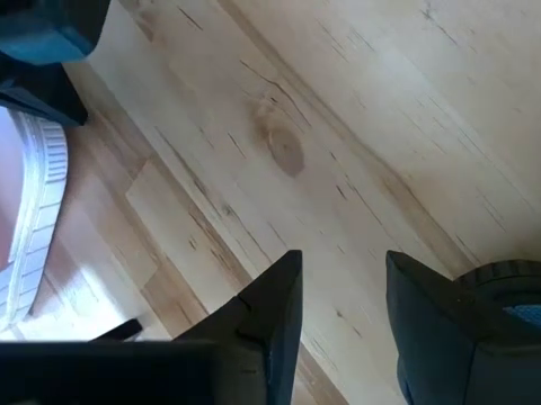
how far up or down should you move the gripper, in its own frame, to line up on the pink slide in millimeters?
Answer: Up by 1 mm.
Tell me the sideways distance I'd have to cover to line up with the pink slide. (in millimeters)
Answer: Left by 222 mm.
how far is the pink slide in front of gripper along the direction its pointing
(in millimeters)
Answer: Around 150 mm.
